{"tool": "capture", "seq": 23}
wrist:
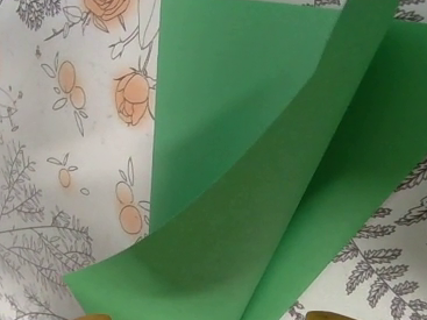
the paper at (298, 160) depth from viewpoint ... 9.0 cm
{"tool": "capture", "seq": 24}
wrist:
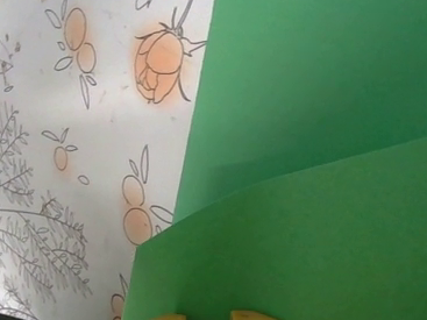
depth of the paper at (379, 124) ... 7.0 cm
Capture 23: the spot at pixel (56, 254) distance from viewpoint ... 20.8 cm
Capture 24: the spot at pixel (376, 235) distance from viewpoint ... 6.7 cm
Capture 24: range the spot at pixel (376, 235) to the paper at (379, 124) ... 1.7 cm
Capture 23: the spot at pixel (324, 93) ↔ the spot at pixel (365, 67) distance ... 0.9 cm
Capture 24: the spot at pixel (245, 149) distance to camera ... 8.9 cm
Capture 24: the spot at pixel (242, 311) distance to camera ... 8.7 cm
